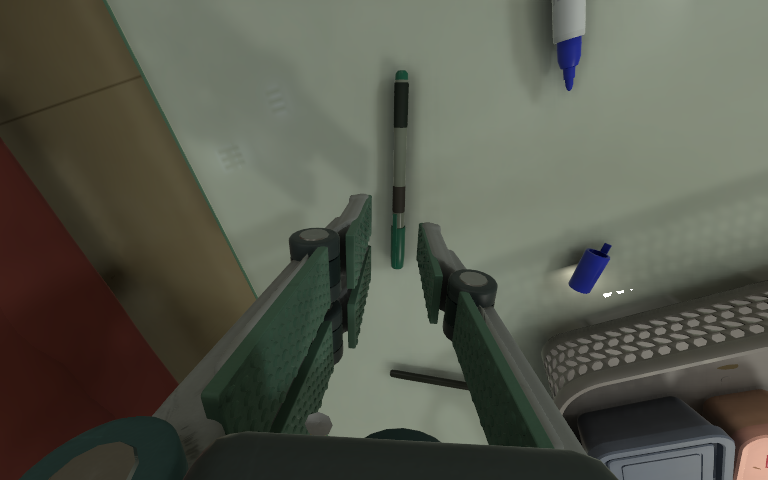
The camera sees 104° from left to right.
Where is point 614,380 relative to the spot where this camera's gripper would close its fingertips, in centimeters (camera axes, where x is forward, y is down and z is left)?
(2.7, 8.5, -14.9)

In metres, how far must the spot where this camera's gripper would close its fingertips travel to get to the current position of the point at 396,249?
0.060

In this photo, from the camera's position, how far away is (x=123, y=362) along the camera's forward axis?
580 millimetres

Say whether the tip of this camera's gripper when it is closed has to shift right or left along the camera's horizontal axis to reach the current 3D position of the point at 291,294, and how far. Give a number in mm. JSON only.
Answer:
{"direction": "left", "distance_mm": 31}

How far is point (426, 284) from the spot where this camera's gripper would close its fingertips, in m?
0.034

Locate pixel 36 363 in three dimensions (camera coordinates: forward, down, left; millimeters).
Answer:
(457, 188, 528)

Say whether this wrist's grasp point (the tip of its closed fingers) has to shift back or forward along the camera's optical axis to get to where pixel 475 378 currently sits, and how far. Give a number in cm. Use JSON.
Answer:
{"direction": "back", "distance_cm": 7.8}

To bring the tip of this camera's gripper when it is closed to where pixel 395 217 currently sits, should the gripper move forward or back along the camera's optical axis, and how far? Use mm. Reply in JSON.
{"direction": "forward", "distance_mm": 48}

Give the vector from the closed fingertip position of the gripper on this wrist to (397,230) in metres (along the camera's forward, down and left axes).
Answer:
(0.053, -0.016, -0.004)

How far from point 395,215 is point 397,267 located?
0.148 ft

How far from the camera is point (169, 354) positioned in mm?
897

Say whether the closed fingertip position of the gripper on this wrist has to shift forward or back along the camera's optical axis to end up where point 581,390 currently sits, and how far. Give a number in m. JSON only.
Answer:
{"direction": "forward", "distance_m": 0.032}

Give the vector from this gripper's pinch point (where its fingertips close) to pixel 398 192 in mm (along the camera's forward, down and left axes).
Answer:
(42, -44, -5)

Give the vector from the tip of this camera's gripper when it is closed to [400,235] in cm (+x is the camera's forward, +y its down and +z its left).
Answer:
(5.5, -1.3, -0.7)

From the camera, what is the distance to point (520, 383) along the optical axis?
78 mm

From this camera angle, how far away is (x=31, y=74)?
1.955 ft

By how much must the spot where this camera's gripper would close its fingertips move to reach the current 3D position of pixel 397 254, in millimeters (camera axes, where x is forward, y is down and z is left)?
(62, 2, -5)

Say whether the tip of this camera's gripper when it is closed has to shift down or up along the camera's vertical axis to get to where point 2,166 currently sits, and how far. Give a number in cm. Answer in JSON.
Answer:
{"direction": "up", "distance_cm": 12.3}
